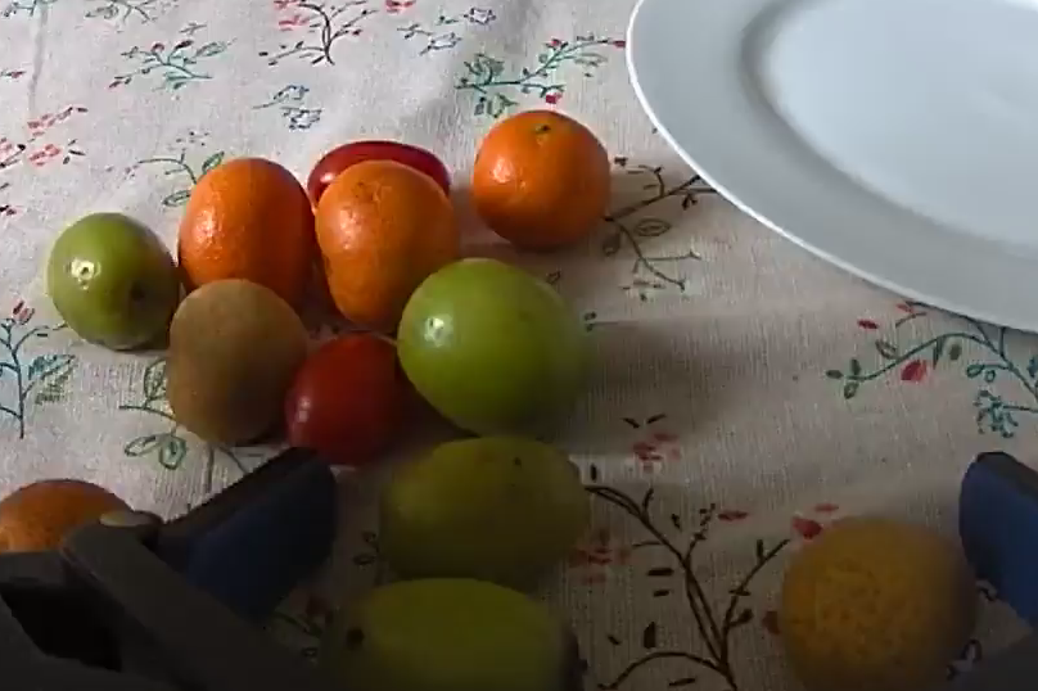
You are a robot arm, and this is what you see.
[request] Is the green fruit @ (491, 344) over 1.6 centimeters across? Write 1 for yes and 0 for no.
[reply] 1
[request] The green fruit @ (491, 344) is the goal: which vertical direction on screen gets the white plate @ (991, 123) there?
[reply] down
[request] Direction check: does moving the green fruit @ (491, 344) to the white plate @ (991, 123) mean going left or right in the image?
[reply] right
